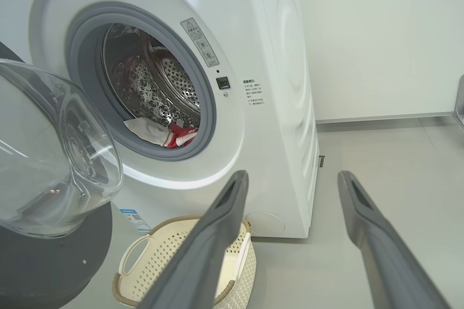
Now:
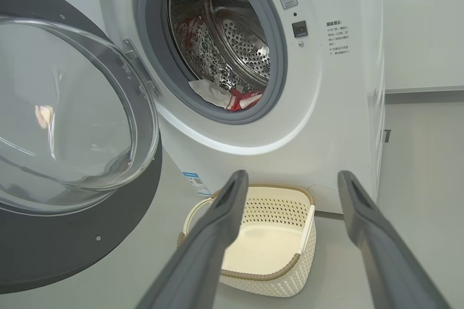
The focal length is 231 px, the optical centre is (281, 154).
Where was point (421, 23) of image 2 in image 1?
[342, 65]
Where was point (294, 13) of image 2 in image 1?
[217, 70]
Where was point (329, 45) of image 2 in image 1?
[247, 97]
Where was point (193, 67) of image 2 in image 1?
[131, 104]
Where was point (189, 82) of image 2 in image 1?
[125, 122]
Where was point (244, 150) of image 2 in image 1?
[183, 184]
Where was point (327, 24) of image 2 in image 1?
[243, 81]
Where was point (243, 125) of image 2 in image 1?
[180, 161]
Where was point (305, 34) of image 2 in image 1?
[228, 87]
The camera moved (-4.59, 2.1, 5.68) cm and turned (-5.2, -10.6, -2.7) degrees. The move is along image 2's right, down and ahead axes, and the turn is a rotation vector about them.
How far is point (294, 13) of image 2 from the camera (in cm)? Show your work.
Match in image 1: (217, 70)
Lens distortion: small
Without the rotation = (217, 70) rotated by (5.2, 10.6, 2.7) degrees = (264, 47)
Disparity in y = 47 - 13 = 34 px
Pixels from centre = 47 - 154 = -107 px
Depth = (focal length × move down - pixels from centre × move ahead) / disparity = (231 × 2.1 - (-107) × 5.68) / 34 = (485.1 - (-607.76)) / 34 = 1092.86 / 34 = 32.1 cm
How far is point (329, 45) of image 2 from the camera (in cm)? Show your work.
Match in image 1: (247, 97)
Lens distortion: small
Without the rotation = (247, 97) rotated by (5.2, 10.6, 2.7) degrees = (293, 74)
Disparity in x = 293 - 329 = -36 px
Pixels from centre = 293 - 281 = 12 px
Depth = (focal length × move right - pixels from centre × move ahead) / disparity = (231 × (-4.59) - 12 × 5.68) / (-36) = (-1060.29 - 68.16) / (-36) = -1128.45 / (-36) = 31.3 cm
